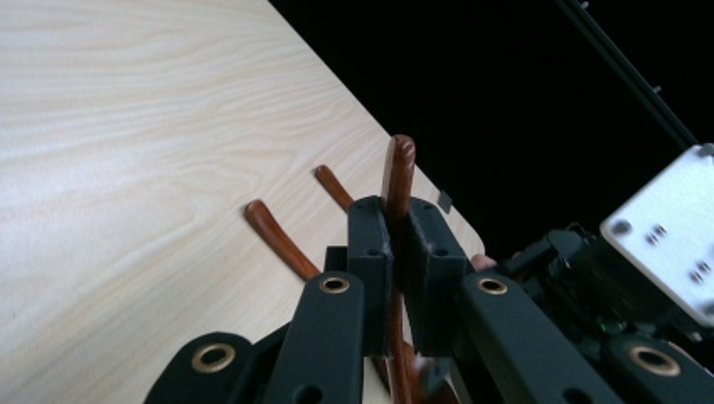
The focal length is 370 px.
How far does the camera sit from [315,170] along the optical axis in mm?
311

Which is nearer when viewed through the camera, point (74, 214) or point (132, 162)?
point (74, 214)

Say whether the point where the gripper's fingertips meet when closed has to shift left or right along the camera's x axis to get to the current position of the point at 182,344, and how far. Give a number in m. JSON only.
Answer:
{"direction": "left", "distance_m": 0.085}

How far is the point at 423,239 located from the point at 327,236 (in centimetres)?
19.3

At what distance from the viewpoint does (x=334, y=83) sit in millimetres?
475

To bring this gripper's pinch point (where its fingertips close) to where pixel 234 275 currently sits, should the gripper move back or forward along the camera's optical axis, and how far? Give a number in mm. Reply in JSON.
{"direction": "forward", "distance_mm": 83}

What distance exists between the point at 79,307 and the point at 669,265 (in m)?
0.26

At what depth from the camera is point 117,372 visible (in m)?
0.14

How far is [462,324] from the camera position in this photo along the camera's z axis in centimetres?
7.5

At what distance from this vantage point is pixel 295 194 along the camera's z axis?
27.6cm

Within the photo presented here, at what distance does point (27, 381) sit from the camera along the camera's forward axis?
0.388 feet

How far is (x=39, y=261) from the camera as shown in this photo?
0.458 ft

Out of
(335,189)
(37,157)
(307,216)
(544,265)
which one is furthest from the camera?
(335,189)

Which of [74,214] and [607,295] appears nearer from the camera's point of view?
[74,214]

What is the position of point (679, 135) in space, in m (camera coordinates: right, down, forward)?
(0.785, -0.163, 0.883)

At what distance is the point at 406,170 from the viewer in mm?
96

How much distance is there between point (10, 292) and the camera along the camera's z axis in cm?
12.9

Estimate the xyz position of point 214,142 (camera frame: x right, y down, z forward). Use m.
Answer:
(-0.098, -0.041, 0.250)

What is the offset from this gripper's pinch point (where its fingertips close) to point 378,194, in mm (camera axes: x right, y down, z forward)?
(11, -15, 257)

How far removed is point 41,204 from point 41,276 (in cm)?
3.4

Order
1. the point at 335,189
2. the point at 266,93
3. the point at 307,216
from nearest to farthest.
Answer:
the point at 307,216 < the point at 335,189 < the point at 266,93

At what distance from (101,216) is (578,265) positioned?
0.814 feet

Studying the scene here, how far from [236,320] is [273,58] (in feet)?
1.00

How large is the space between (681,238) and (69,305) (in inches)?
10.49

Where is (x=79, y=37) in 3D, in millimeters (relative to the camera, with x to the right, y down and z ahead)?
(-170, -101, 222)

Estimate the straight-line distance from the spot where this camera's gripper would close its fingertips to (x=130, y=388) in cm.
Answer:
11.5

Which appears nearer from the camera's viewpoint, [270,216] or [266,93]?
[270,216]
